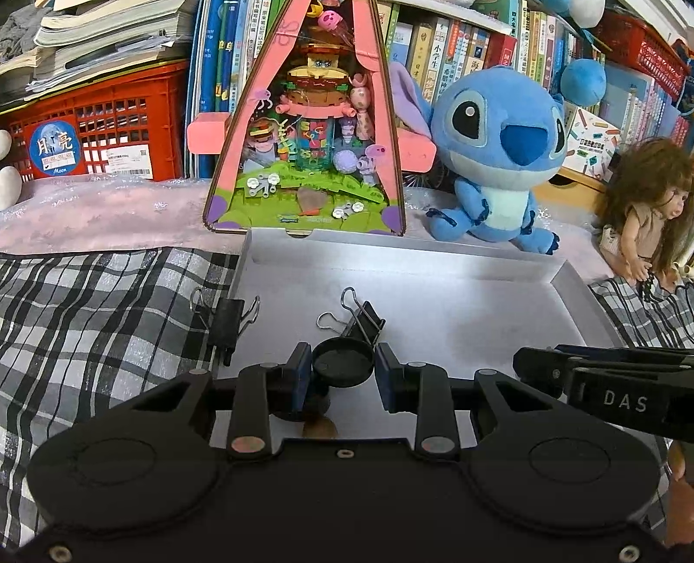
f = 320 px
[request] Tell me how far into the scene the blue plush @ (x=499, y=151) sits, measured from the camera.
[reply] 24.5 centimetres
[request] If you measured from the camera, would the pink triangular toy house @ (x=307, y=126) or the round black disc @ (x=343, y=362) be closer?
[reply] the round black disc
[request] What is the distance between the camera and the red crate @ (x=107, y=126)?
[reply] 26.2 centimetres
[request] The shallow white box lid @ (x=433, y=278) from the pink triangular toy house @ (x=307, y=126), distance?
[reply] 16.0 centimetres
